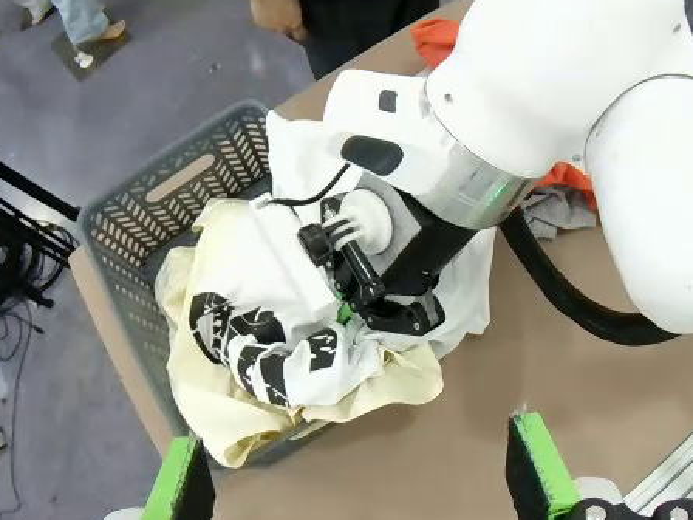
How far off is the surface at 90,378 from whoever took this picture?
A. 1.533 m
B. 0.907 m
A. 1.533 m
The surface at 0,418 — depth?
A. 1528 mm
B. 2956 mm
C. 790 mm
A. 1528 mm
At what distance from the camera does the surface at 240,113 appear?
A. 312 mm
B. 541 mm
B. 541 mm
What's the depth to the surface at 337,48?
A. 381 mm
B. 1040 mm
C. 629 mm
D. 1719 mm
B. 1040 mm
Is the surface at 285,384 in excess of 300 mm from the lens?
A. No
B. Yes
B. Yes
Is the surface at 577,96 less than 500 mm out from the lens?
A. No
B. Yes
B. Yes
